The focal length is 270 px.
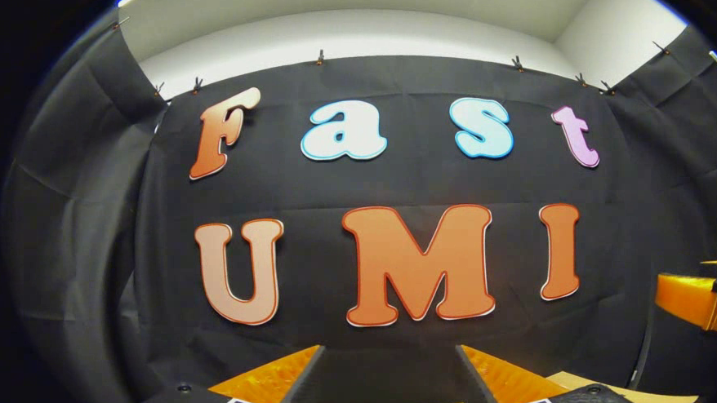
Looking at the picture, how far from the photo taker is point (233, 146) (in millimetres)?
734

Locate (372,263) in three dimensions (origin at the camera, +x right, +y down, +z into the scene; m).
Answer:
(0.032, 0.164, 0.593)

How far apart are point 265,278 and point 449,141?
656 mm

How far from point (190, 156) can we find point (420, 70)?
2.819ft

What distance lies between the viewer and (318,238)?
62.7cm

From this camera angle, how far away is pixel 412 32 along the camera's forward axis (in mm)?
905

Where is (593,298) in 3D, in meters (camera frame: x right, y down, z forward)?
(0.773, 0.343, 0.533)

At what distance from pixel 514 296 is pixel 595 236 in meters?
0.403

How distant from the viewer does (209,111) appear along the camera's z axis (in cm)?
79.4

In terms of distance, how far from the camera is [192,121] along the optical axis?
79.7cm

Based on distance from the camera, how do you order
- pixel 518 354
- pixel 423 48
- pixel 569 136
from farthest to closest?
pixel 423 48 > pixel 569 136 > pixel 518 354

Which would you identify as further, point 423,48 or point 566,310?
point 423,48

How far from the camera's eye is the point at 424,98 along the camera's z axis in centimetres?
75.1

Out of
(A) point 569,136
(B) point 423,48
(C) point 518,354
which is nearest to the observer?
(C) point 518,354

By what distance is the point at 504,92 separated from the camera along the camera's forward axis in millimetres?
757

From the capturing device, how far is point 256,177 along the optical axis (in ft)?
2.277

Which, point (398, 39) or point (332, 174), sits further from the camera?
point (398, 39)

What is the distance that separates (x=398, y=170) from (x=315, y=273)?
0.366 m

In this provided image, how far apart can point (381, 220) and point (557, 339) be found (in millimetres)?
717

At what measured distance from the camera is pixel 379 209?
633mm

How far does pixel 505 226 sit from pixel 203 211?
0.866 m

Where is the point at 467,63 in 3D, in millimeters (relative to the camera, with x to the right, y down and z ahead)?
(396, -628, 811)
